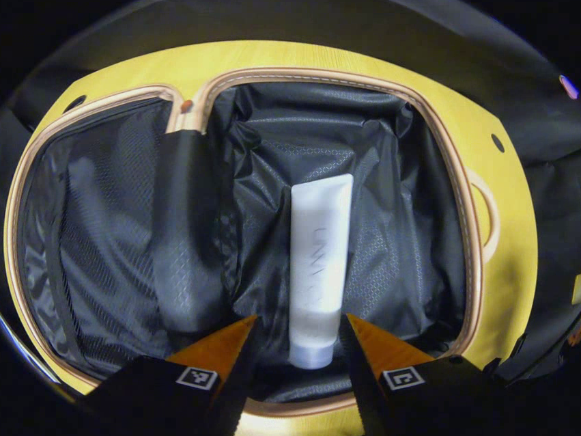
1. Going by depth from the camera, is the surface at (222, 150) the nearer one relative to the surface at (203, 334)?
Options: No | Yes
No
2. Along the viewing direction, how far away is the surface at (164, 262)?
Options: 10.1 centimetres | 6.1 centimetres | 2.3 centimetres | 3.7 centimetres
10.1 centimetres
3. Give the depth of the surface at (360, 387) relative to the camera.
Options: 10.2 centimetres | 6.1 centimetres
6.1 centimetres
4. Under 30 centimetres from the camera, the surface at (241, 260)?
Options: Yes | No
Yes
5. depth of the surface at (372, 307)
Options: 3.6 centimetres | 16.6 centimetres | 7.8 centimetres
16.6 centimetres
6. What is the distance between the surface at (164, 262) and the surface at (360, 387), measured point to point?
Options: 11.9 centimetres | 24.8 centimetres
11.9 centimetres
7. Tell me the distance from the viewpoint to the surface at (383, 367).
Options: 6.6 centimetres | 12.2 centimetres
6.6 centimetres
8. From the surface at (203, 334), how far is the surface at (222, 150)?
Options: 7.5 centimetres | 3.8 centimetres | 28.9 centimetres | 14.7 centimetres
14.7 centimetres
